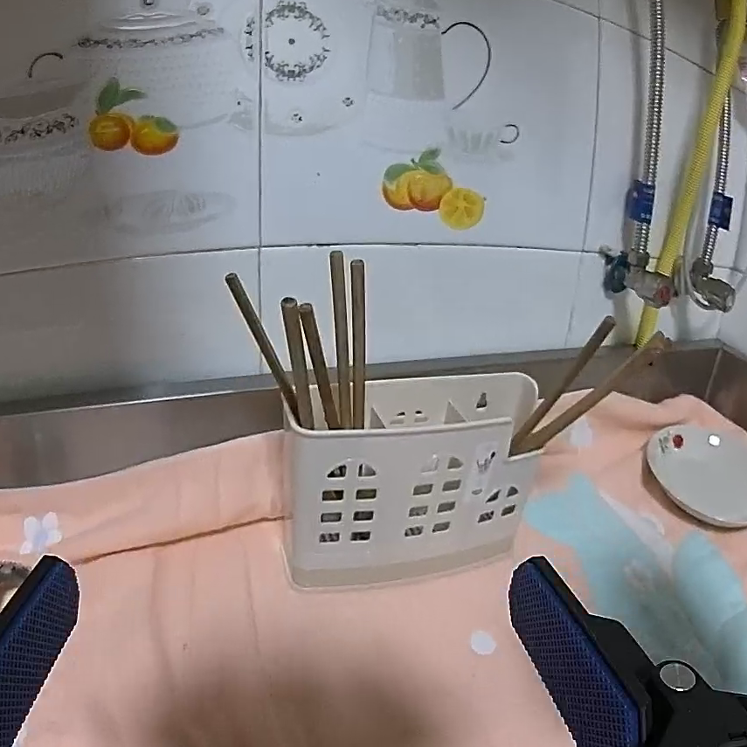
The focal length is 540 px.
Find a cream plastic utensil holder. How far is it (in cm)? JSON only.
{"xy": [417, 494], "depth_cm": 35.7}
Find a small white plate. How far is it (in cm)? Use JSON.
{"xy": [713, 473], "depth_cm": 48.6}
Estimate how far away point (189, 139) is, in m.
0.351
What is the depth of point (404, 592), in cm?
38.8
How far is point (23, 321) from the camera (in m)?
0.383
